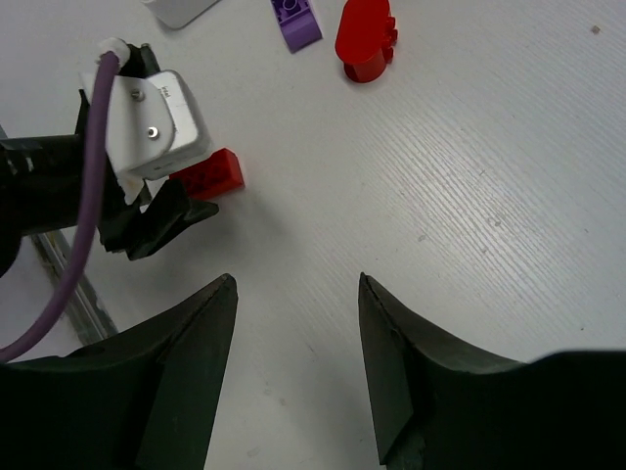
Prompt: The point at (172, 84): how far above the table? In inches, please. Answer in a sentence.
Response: The point at (172, 84) is 6.9 inches above the table.

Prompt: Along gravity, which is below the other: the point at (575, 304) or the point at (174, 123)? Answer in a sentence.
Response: The one that's lower is the point at (575, 304).

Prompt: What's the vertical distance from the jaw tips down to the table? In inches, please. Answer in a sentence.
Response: To bring its tips level with the table, the hand must descend 6.8 inches.

